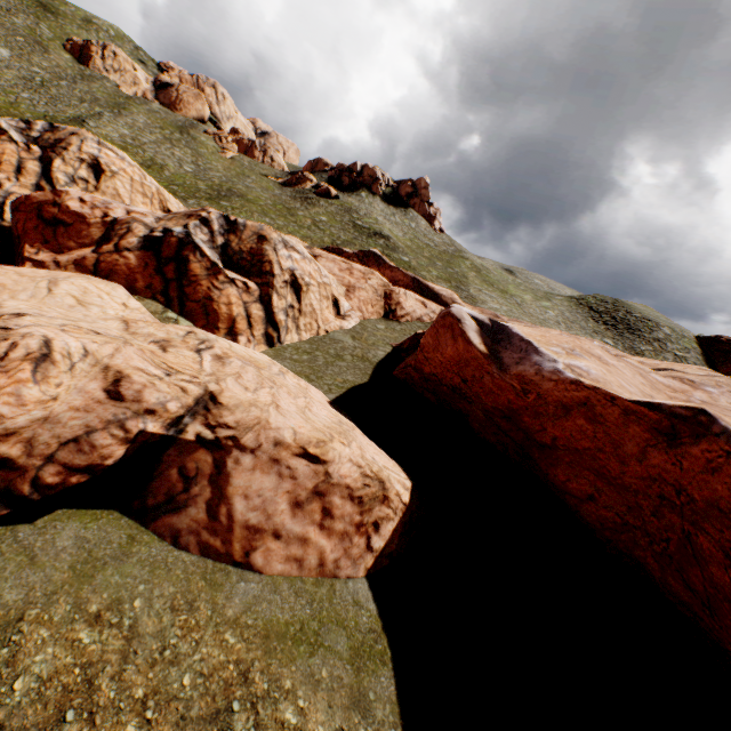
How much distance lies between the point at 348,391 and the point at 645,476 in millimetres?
12836

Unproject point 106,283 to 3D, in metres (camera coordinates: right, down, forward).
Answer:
(-12.07, -3.81, 17.05)

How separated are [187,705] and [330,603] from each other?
146 inches

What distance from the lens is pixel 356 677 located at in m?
8.67

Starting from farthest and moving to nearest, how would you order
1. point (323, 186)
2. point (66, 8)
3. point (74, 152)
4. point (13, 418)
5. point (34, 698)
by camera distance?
point (66, 8) > point (323, 186) > point (74, 152) > point (13, 418) > point (34, 698)

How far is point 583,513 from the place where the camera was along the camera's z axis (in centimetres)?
1449

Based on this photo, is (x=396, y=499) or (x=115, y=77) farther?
(x=115, y=77)

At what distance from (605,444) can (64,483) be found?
654 inches

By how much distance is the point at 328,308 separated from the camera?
26.2 metres

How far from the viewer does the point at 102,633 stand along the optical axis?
8.04m

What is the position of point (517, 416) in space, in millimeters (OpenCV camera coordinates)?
(6457, 2152, 15477)

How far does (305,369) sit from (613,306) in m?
51.1

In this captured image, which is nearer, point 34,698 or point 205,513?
point 34,698

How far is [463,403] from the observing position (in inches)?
744

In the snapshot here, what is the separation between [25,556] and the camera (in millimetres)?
8680

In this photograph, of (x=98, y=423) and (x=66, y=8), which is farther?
(x=66, y=8)

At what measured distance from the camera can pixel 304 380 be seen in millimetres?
18094

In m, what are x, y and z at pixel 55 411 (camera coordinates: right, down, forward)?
(-8.09, 1.21, 9.53)

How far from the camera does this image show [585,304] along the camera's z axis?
5397 cm

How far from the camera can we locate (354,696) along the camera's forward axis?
8.35 meters

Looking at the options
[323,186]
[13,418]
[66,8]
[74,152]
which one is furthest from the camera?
[66,8]

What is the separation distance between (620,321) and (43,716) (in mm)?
58729

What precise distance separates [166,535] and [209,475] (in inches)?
73.6
